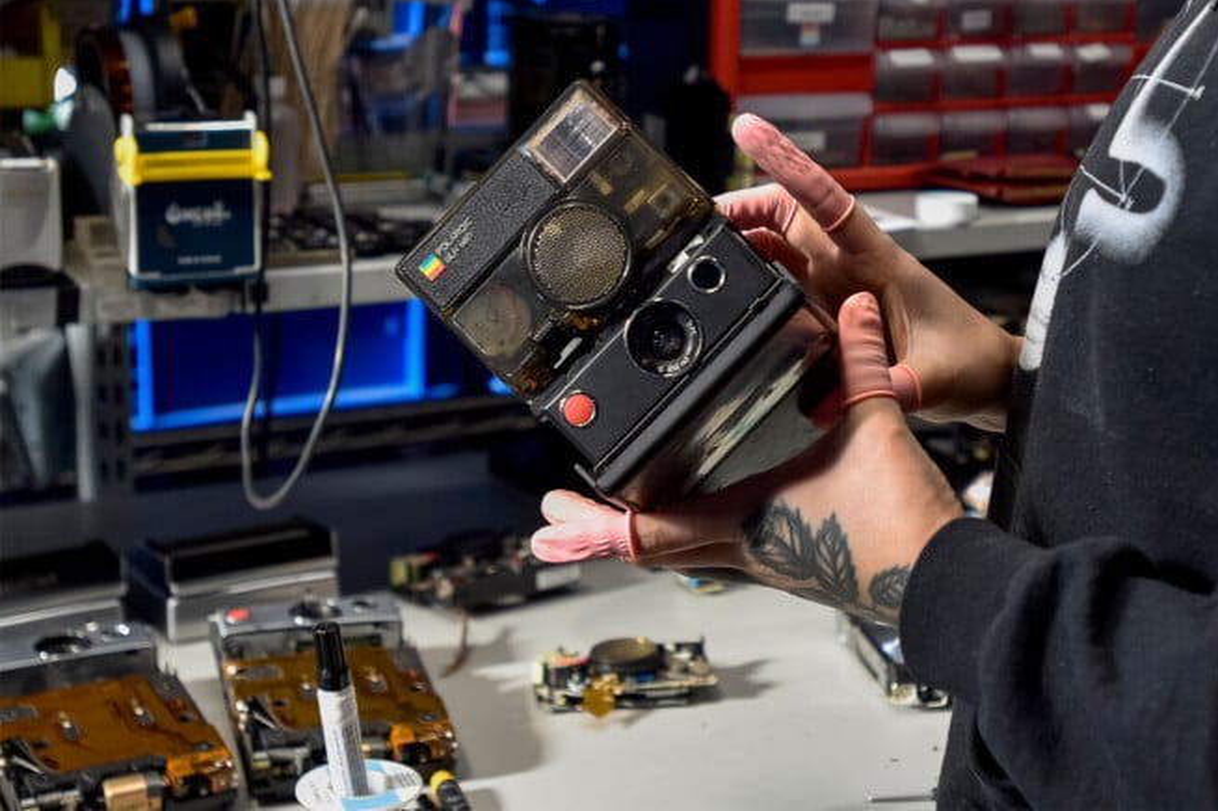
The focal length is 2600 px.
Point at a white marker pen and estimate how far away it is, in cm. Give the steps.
Pixel: (339, 713)
Opposite edges: (324, 622), (352, 797)
Size in the image = √((352 - 324)² + (797 - 622)²) = 177 px
Physical size ≈ 10.2 cm
Distance from the camera = focal length · physical size / size in the image = 2600 · 10.2 / 177 = 149.8 cm
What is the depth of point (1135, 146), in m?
1.092
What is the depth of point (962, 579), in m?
1.066
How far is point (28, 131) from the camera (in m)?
2.023
